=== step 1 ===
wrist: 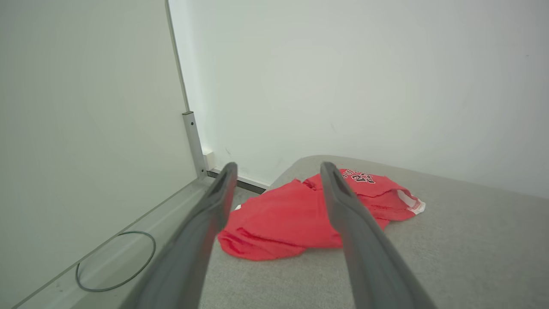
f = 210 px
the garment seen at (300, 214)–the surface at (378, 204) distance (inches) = 4
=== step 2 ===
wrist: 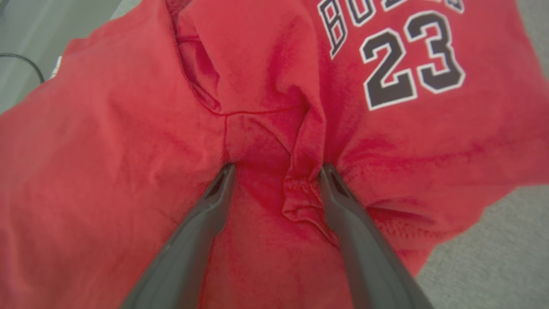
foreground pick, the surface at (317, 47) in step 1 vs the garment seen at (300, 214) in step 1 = garment seen at (300, 214) in step 1
